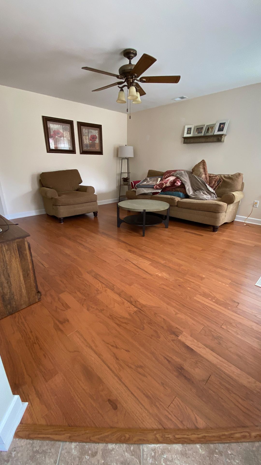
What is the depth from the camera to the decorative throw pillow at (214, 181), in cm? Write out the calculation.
Edges: (214, 174), (214, 190)
Real size across the line of sight ≈ 30.4 cm
Size in the image = 190 - 174 = 16 px
Focal length ≈ 190 px
Distance = focal length · real size / size in the image = 190 · 30.4 / 16 = 361.0 cm
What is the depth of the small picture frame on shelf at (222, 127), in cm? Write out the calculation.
Edges: (228, 119), (214, 134)
Real size across the line of sight ≈ 38.1 cm
Size in the image = √((228 - 214)² + (134 - 119)²) = 21 px
Distance = focal length · real size / size in the image = 190 · 38.1 / 21 = 344.7 cm
